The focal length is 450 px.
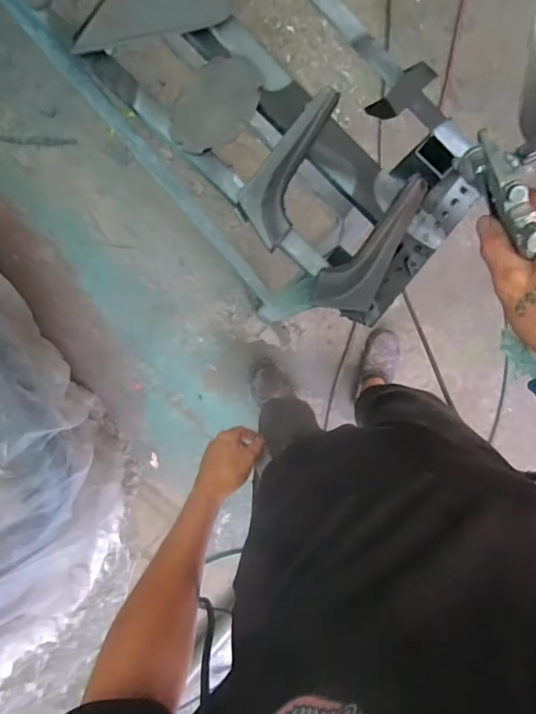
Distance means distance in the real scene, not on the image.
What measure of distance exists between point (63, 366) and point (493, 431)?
1.255 m

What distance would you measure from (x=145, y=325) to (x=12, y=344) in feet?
1.421

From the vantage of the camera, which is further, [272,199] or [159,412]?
[159,412]

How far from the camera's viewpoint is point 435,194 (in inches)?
23.06

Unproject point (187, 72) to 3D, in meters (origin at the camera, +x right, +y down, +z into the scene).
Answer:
(-0.094, -0.334, 0.538)

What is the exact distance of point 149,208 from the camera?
47.92 inches

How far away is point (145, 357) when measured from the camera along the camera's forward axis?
129.7cm

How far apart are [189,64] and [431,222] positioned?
350 mm

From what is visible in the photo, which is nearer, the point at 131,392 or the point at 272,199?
the point at 272,199

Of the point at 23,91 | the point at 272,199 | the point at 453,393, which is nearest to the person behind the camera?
the point at 272,199

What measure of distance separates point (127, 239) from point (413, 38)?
3.070 ft

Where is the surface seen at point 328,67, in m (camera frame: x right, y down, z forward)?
(0.161, -0.771, 1.205)

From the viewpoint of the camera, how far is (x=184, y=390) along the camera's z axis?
51.62 inches

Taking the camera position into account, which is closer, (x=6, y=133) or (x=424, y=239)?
(x=424, y=239)

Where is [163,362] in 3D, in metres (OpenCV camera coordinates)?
(-0.297, 0.017, 1.304)

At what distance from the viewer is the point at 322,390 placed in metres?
1.317

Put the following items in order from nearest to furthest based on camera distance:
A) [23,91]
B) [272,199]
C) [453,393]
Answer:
[272,199]
[23,91]
[453,393]

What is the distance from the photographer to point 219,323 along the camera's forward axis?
4.219 feet

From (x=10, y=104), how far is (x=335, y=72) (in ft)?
2.726

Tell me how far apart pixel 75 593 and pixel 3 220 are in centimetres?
101.6

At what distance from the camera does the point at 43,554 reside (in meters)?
0.879

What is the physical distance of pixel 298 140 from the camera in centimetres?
54.6

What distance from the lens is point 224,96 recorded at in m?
0.531
